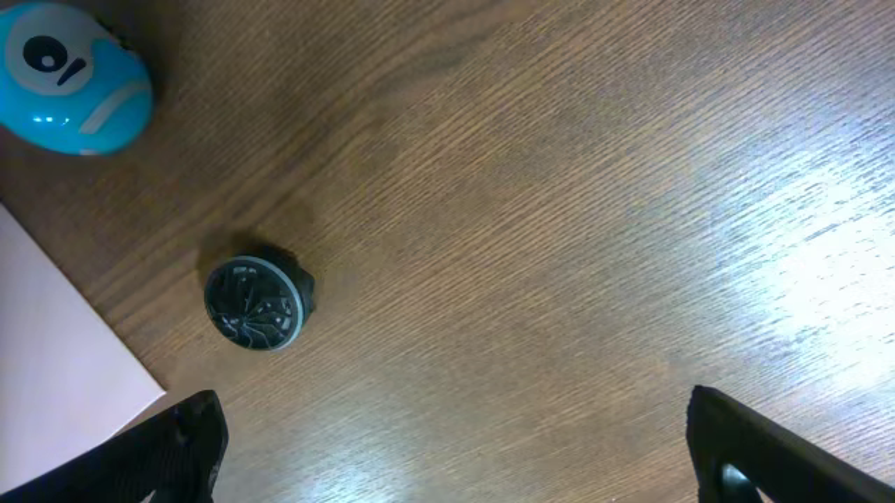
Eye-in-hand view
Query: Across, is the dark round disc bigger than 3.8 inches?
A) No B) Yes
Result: A) No
